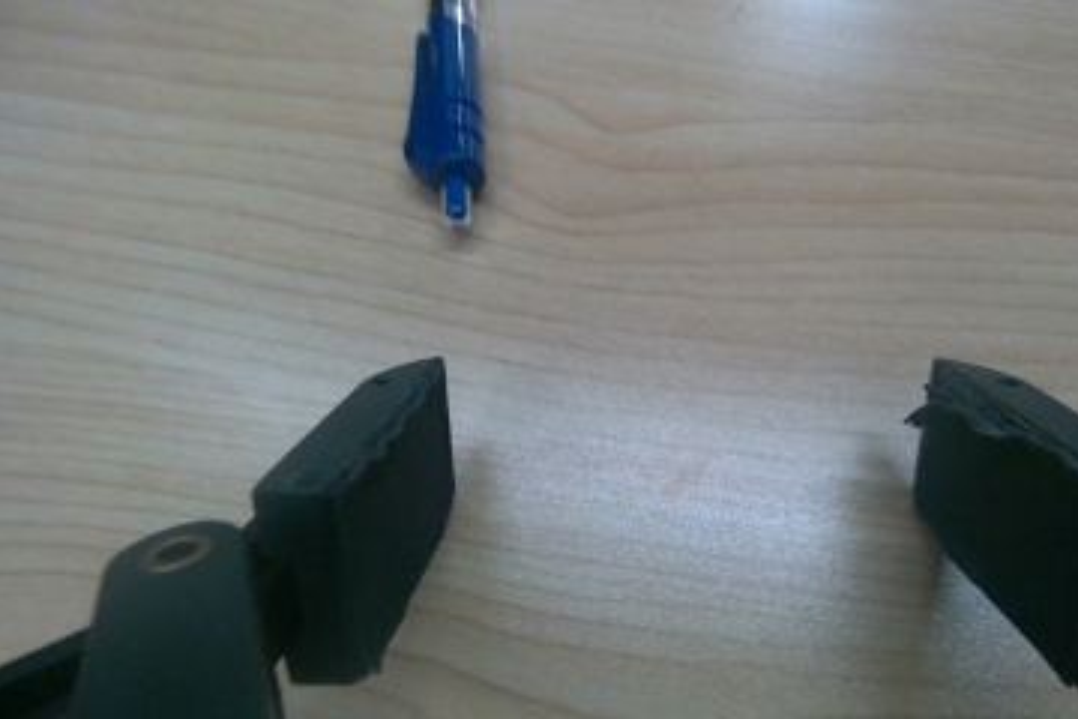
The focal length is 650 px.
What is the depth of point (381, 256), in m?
0.13
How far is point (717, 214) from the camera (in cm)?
13.4
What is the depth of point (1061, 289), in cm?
12.7
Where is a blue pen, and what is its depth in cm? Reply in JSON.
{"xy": [444, 118], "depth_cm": 13.3}
